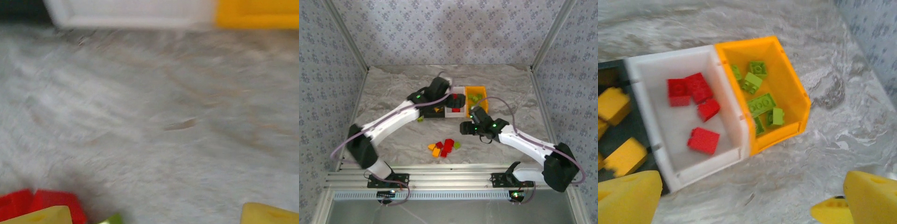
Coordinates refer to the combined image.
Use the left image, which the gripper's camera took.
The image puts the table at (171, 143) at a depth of 18.7 cm.
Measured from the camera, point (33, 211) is 18.7 cm away.
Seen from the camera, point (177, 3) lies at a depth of 15.5 cm.
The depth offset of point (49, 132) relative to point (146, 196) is 3.6 cm.
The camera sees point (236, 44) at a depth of 17.9 cm.
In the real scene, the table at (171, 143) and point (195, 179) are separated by 3.3 cm, point to point.
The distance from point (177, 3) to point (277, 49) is 7.7 cm.
